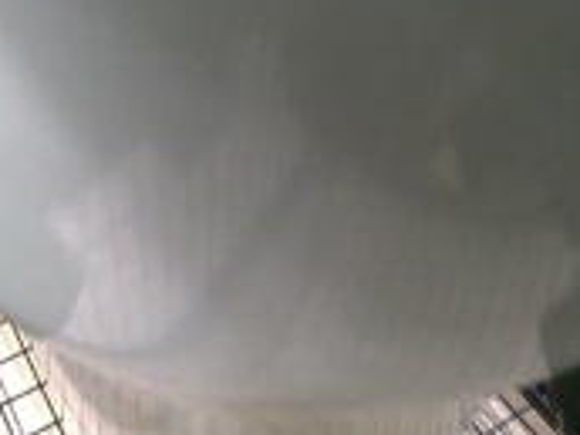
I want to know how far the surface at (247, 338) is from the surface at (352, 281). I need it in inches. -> 0.4
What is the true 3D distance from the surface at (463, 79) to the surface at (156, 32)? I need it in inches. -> 0.6
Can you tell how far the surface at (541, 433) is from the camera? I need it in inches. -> 8.7
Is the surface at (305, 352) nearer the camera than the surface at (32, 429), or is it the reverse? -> surface at (305, 352)
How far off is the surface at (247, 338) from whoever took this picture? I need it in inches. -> 2.1
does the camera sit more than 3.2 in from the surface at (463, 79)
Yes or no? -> no
